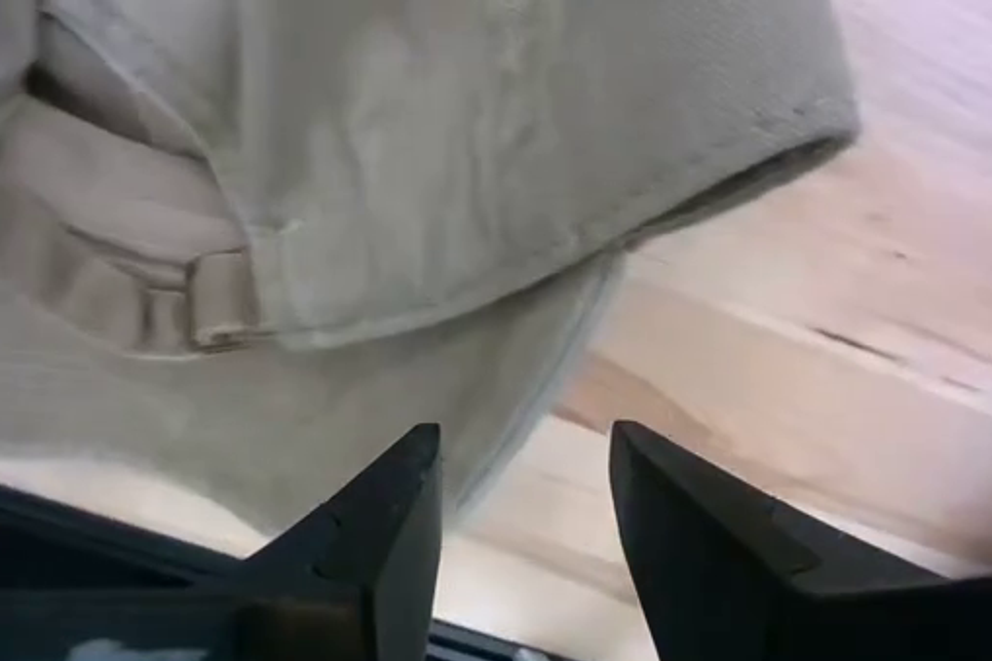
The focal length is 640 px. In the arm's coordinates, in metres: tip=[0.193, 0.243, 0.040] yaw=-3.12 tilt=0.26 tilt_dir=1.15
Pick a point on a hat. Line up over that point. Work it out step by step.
Hat: pixel (250, 223)
Going straight down, the gripper lands at: (543, 365)
Error right in the image ≈ -0.065 m
Error up in the image ≈ 0.023 m
Image right, in the arm's axes = (cos(yaw), sin(yaw)) = (cos(-3.12), sin(-3.12)) = (-1.000, -0.022)
Image up, in the arm's axes = (-sin(yaw), cos(yaw)) = (0.022, -1.000)
Move = error right · image right + error up · image up = -0.065 · (-1.000, -0.022) + 0.023 · (0.022, -1.000) = (0.066, -0.022) m
New position = tip + move = (0.193, 0.243) + (0.066, -0.022) = (0.259, 0.221) m
Distance to move = √(0.066² + (-0.022)²) = 0.070 m
Lined up before moving (within 0.02 m)? 0.070 ≥ 0.02, so no
